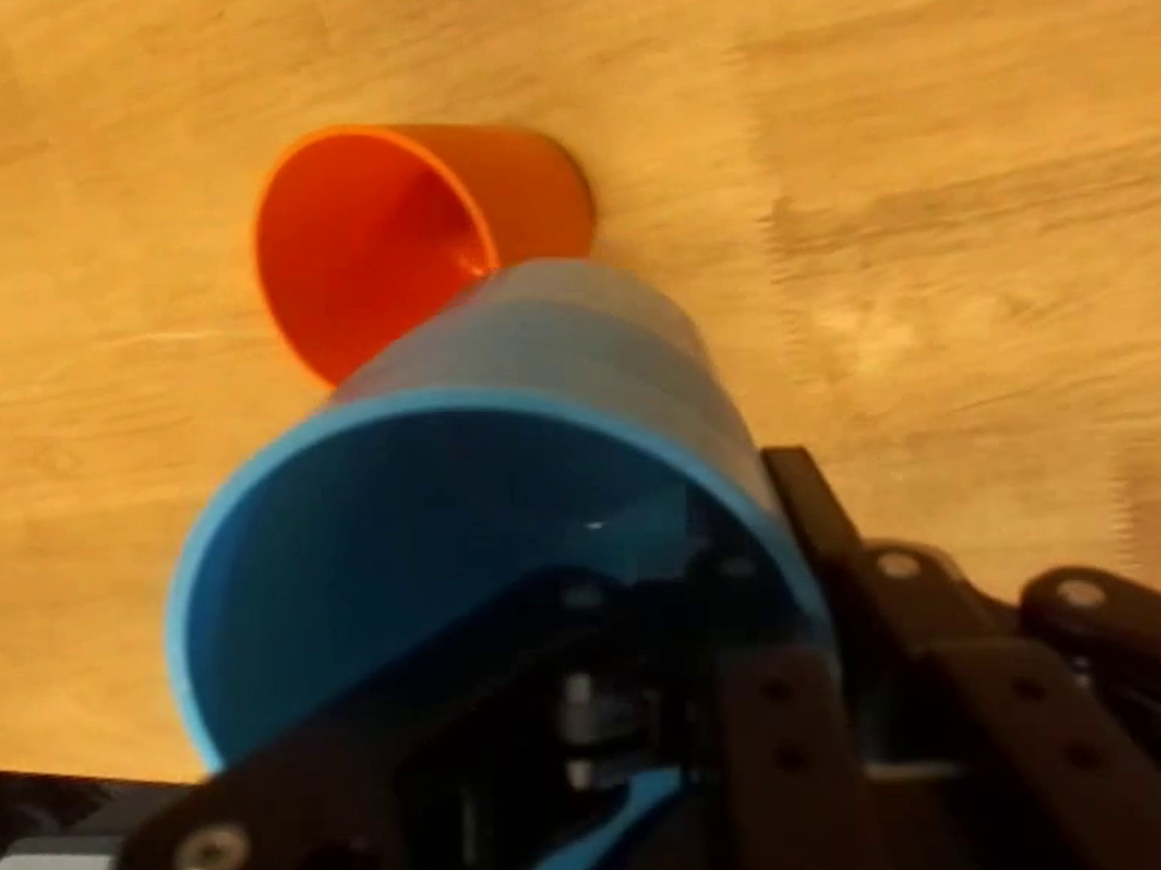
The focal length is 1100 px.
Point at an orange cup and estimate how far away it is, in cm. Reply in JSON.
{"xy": [402, 206], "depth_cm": 34.6}
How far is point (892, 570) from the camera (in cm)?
13.0
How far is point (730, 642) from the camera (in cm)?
10.9
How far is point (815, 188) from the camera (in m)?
0.32
